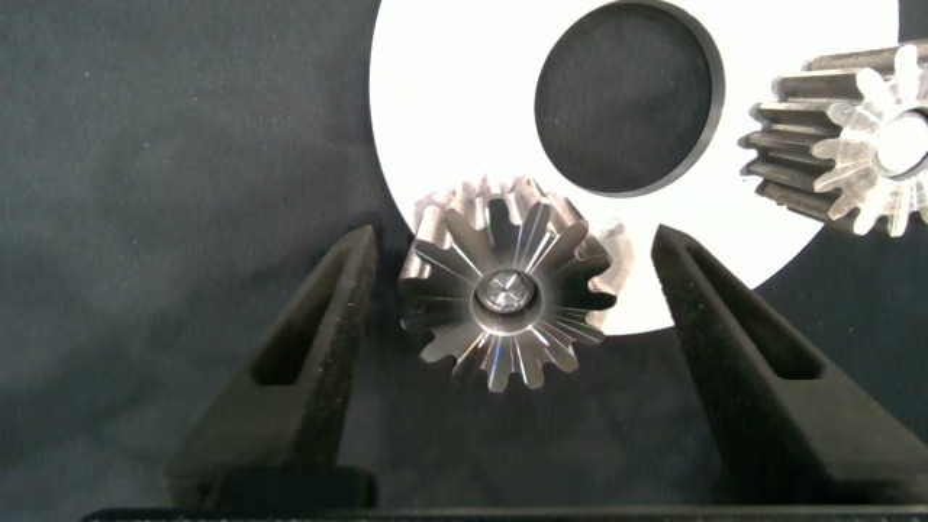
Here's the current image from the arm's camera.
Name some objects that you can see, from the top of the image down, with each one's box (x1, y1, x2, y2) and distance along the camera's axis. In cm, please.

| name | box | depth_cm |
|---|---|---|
| white ring | [370, 0, 898, 335] | 12.2 |
| silver metal gear | [745, 41, 928, 236] | 9.9 |
| silver metal gear | [399, 178, 616, 392] | 11.1 |

